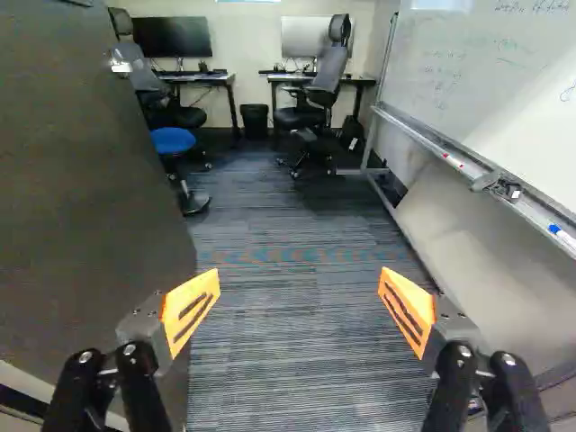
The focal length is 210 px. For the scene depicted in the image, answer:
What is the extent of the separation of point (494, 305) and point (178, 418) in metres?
1.316

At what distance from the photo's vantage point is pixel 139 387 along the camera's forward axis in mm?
88

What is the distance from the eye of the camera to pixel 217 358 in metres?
0.926

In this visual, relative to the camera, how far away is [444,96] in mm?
1033

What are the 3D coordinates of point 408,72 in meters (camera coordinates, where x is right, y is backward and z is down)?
(0.691, -1.308, -0.938)

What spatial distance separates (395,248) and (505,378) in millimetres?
1473

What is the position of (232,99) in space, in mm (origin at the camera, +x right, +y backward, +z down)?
(-800, -2721, -1592)

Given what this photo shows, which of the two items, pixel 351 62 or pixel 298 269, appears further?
pixel 351 62

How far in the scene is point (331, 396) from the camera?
852 mm

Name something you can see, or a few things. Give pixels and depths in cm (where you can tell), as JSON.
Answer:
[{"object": "whiteboard", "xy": [490, 121], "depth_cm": 81.5}, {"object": "door", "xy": [91, 198]}, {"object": "blue stool", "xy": [173, 139], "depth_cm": 136.6}]

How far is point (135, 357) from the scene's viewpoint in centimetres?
10.0

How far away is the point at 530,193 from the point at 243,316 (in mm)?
1244

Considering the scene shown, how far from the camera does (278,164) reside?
7.871ft

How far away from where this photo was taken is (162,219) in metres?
0.869

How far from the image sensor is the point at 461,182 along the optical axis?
1.140 m

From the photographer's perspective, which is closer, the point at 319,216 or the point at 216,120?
the point at 319,216

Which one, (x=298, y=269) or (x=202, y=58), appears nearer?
(x=298, y=269)

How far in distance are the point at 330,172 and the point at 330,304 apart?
4.762ft
